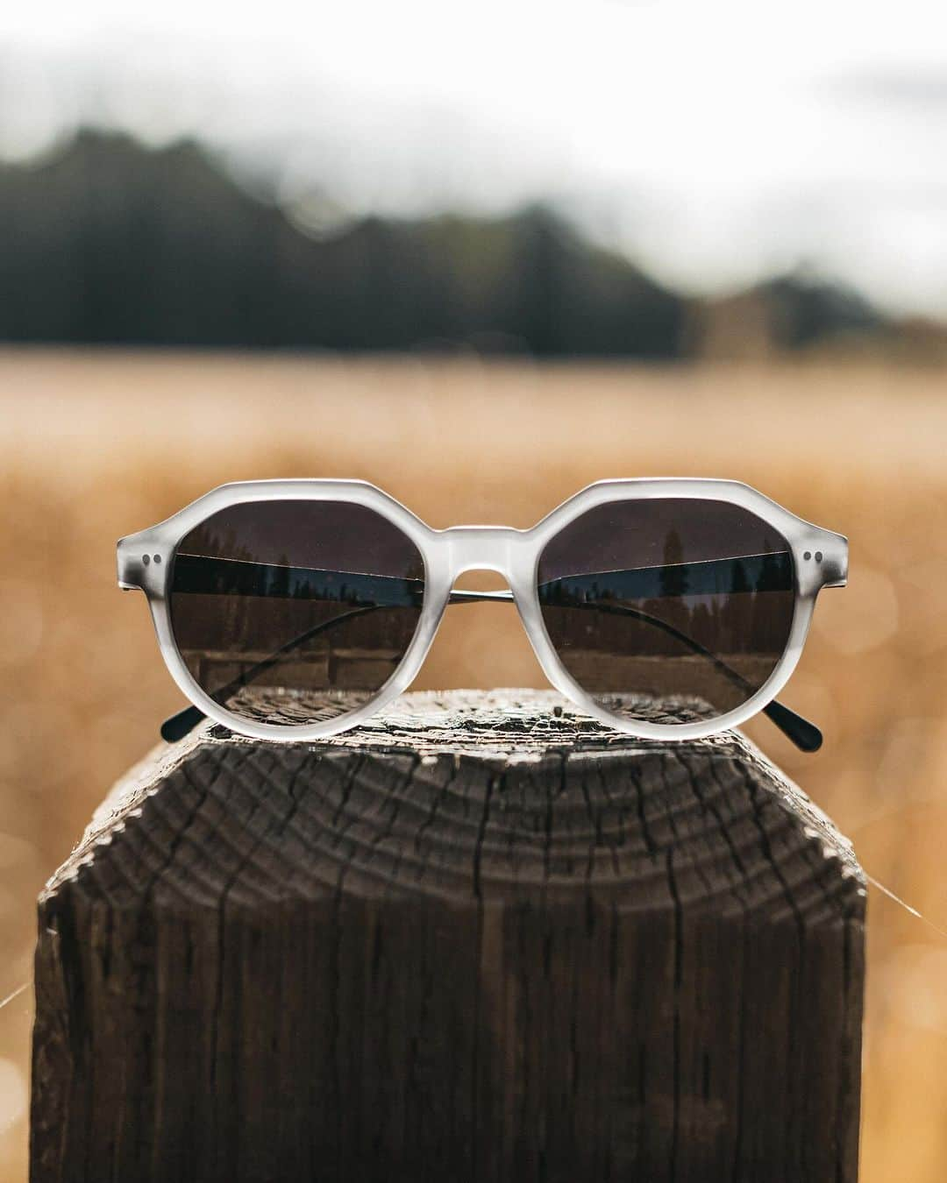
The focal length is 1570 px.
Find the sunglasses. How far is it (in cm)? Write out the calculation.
Position in the image: (574, 585)
Edges: (118, 580), (841, 585)
Size in the image = √((841 − 118)² + (585 − 580)²) = 723 px
True size ≈ 14.2 cm
Depth = focal length × true size ÷ size in the image = 1570 × 14.2 ÷ 723 = 30.8 cm
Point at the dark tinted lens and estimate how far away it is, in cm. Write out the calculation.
Position in the image: (669, 605)
Edges: (538, 595), (792, 614)
Size in the image = √((792 − 538)² + (614 − 595)²) = 255 px
True size ≈ 5.0 cm
Depth = focal length × true size ÷ size in the image = 1570 × 5.0 ÷ 255 = 30.8 cm
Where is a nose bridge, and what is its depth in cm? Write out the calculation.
Position in the image: (480, 548)
Edges: (449, 547), (511, 550)
Size in the image = √((511 − 449)² + (550 − 547)²) = 62 px
True size ≈ 1.3 cm
Depth = focal length × true size ÷ size in the image = 1570 × 1.3 ÷ 62 = 32.9 cm
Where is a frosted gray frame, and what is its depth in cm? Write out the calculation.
Position in the image: (497, 560)
Edges: (118, 584), (841, 584)
Size in the image = 841 − 118 = 723 px
True size ≈ 14.3 cm
Depth = focal length × true size ÷ size in the image = 1570 × 14.3 ÷ 723 = 31.1 cm
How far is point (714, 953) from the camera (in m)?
0.253
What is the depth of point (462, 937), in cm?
25.3
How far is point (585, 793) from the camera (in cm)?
26.5
